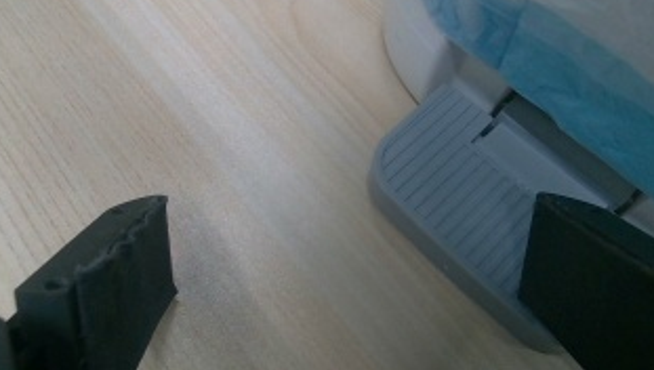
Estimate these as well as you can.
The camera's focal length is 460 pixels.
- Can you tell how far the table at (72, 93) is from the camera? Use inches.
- 4.8 in.
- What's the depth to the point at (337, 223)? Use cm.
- 11.6 cm.
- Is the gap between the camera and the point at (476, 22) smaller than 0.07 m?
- No.
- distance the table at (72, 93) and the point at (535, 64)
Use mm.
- 116 mm.
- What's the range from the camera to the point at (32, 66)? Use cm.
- 12.5 cm.
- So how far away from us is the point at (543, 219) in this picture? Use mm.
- 86 mm.
